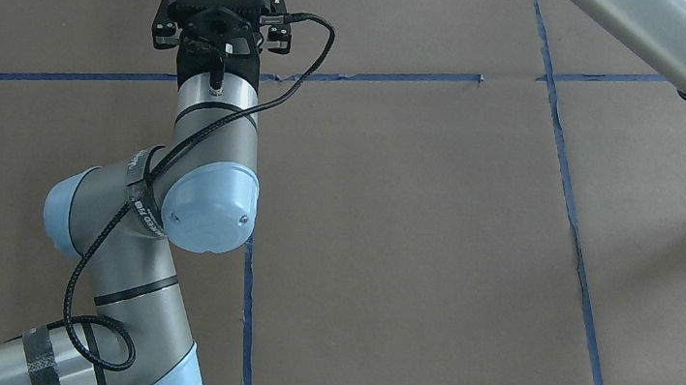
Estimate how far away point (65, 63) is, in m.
0.900
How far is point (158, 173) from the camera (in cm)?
55.7
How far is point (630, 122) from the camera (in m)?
0.882
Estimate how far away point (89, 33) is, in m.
0.921
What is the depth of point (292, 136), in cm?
86.6
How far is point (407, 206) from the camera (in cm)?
83.5
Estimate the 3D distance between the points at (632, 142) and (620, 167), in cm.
3.8
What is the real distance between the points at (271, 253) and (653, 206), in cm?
47.6
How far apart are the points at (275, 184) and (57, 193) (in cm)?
31.5
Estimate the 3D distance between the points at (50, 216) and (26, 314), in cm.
24.9
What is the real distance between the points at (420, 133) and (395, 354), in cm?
27.7
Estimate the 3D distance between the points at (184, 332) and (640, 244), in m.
0.577
